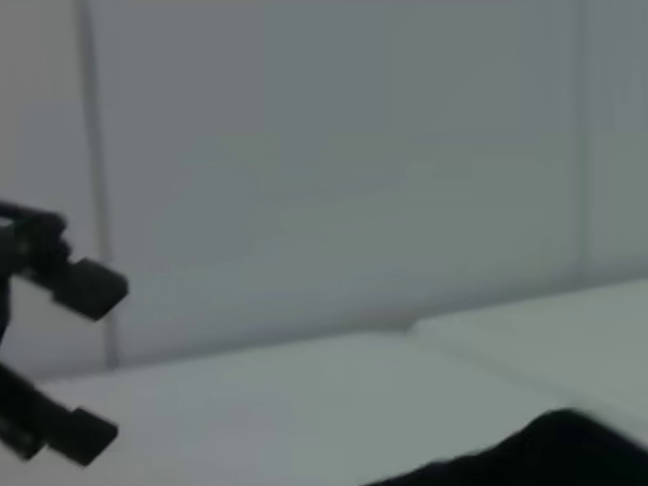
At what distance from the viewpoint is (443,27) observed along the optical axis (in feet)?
2.930

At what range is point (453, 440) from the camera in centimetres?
65.0

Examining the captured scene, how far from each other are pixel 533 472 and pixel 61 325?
36.8cm

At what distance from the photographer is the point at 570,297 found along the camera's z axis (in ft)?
3.158

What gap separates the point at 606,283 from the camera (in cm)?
100.8

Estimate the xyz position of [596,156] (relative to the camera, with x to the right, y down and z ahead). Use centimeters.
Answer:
(22.1, -7.0, 97.8)

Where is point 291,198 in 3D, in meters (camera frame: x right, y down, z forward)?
(-0.023, -0.031, 0.864)

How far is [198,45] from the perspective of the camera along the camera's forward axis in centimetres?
81.3

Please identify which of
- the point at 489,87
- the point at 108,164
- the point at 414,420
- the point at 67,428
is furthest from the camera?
the point at 489,87

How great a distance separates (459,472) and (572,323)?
1.114 ft

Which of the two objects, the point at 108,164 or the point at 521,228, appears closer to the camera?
the point at 108,164

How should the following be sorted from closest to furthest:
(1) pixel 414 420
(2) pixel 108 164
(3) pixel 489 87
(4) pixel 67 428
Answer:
(4) pixel 67 428 → (1) pixel 414 420 → (2) pixel 108 164 → (3) pixel 489 87

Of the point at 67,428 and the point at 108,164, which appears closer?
the point at 67,428

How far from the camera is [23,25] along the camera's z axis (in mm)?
763

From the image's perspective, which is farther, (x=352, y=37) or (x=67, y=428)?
(x=352, y=37)

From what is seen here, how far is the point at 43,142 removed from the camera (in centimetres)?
78.1

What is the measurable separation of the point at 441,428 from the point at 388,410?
4.5 cm

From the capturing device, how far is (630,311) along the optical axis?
0.911 metres

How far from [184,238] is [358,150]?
14.3 centimetres

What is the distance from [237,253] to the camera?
854 millimetres

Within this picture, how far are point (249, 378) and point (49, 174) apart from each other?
18.0cm

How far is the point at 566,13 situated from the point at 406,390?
1.188 ft

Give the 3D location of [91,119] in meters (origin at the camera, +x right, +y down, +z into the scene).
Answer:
(-0.147, -0.079, 0.792)
